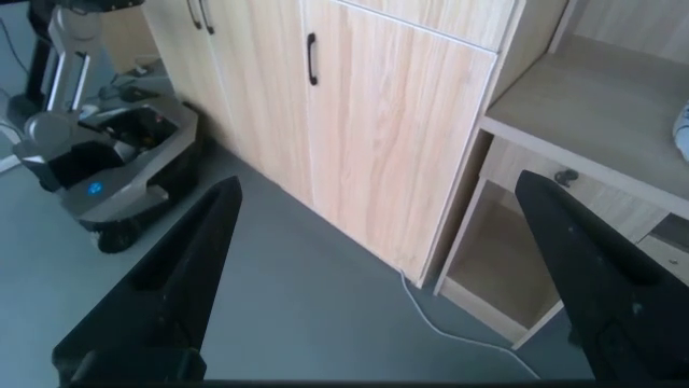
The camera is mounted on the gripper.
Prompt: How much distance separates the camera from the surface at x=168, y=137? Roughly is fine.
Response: 126 cm.

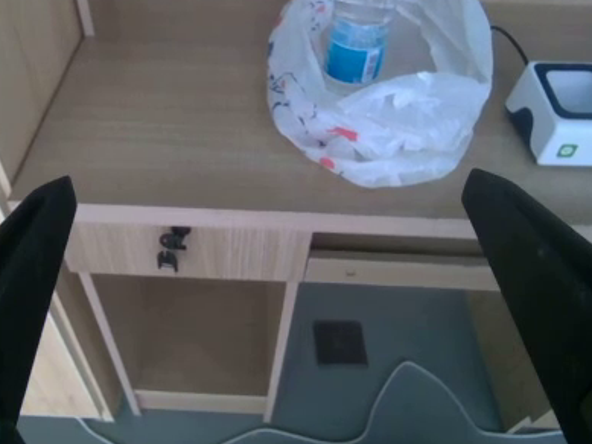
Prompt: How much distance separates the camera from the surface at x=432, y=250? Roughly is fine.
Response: 61 cm.

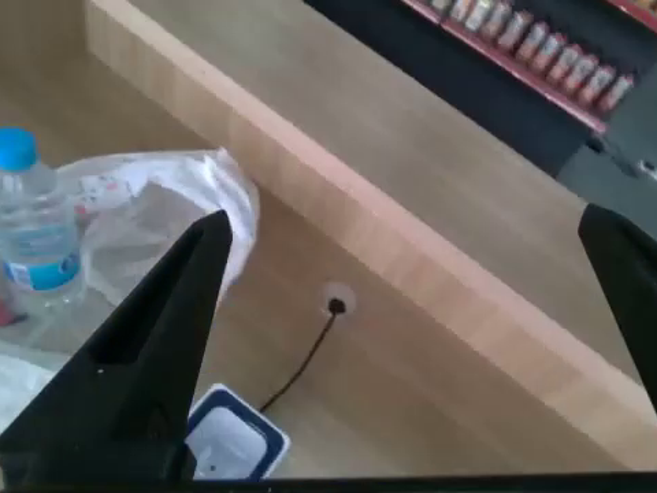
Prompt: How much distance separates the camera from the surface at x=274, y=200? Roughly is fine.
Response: 65 cm.

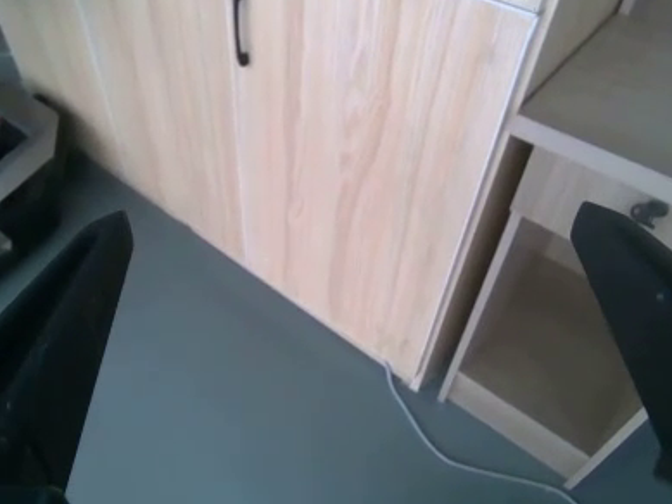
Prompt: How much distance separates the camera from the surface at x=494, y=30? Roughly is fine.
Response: 62 cm.

